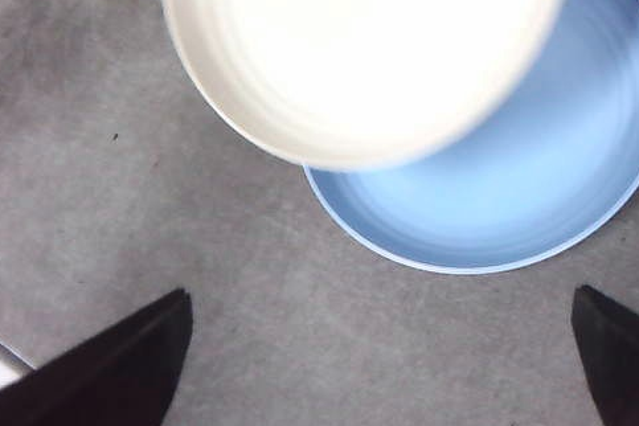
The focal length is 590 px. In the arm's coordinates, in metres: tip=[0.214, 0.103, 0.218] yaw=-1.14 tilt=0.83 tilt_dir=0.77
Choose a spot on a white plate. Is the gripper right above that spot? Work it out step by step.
White plate: at (365, 0)
Where the gripper would land: (518, 372)
Offset right in the image ≈ -0.044 m
Offset up in the image ≈ 0.157 m
Image right, in the arm's axes = (cos(yaw), sin(yaw)) = (cos(-1.14), sin(-1.14)) = (0.418, -0.909)
Image up, in the arm's axes = (-sin(yaw), cos(yaw)) = (0.909, 0.418)
Move = offset right * image right + offset up * image up = -0.044 * (0.418, -0.909) + 0.157 * (0.909, 0.418) = (0.124, 0.106) m
Target = tip + move = (0.214, 0.103) + (0.124, 0.106) = (0.338, 0.209) m
Distance to move = sqrt(0.124^2 + 0.106^2) = 0.163 m
Lined up (within 0.02 m)? 0.163 >= 0.02, so no
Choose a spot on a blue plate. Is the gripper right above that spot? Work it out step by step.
Blue plate: at (544, 159)
Where the gripper would land: (518, 372)
Offset right in the image ≈ 0.023 m
Offset up in the image ≈ 0.106 m
Image right, in the arm's axes = (cos(yaw), sin(yaw)) = (cos(-1.14), sin(-1.14)) = (0.418, -0.909)
Image up, in the arm's axes = (-sin(yaw), cos(yaw)) = (0.909, 0.418)
Move = offset right * image right + offset up * image up = 0.023 * (0.418, -0.909) + 0.106 * (0.909, 0.418) = (0.106, 0.023) m
Target = tip + move = (0.214, 0.103) + (0.106, 0.023) = (0.320, 0.126) m
Distance to move = sqrt(0.106^2 + 0.023^2) = 0.108 m
Lined up (within 0.02 m)? 0.108 >= 0.02, so no
